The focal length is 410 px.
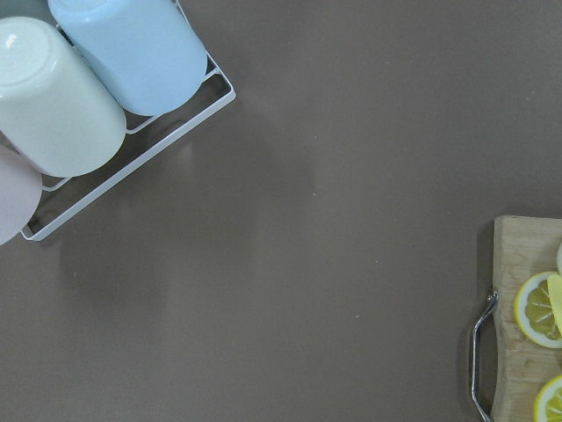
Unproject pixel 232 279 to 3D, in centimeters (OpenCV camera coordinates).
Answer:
(-4.3, 5.7, 35.5)

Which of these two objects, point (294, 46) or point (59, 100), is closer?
point (59, 100)

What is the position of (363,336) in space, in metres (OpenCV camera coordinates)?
(0.068, 0.102, 0.341)

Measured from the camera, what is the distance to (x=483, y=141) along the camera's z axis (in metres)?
0.359

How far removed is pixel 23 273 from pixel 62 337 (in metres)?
0.069

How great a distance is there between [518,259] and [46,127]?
353 mm

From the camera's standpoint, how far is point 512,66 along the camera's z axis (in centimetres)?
36.8

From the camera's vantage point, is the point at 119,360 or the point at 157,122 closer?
the point at 119,360

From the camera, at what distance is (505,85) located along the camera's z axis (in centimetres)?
36.6

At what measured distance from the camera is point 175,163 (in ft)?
1.230

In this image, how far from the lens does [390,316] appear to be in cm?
34.2

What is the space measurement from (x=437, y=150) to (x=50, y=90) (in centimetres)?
29.9

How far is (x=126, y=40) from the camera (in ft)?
0.794

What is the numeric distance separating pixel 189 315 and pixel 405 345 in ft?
0.603

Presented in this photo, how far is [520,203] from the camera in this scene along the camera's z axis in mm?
349

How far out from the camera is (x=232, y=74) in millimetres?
385

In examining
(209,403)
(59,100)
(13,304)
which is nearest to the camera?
(59,100)

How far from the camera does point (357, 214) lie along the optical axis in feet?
1.171

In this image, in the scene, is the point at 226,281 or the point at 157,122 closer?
the point at 226,281

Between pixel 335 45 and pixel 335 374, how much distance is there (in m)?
0.294

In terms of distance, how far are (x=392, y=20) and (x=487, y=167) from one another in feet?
0.530

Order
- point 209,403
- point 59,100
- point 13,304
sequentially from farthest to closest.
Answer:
1. point 13,304
2. point 209,403
3. point 59,100

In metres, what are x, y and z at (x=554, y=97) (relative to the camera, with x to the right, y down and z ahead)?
(0.243, -0.103, 0.362)
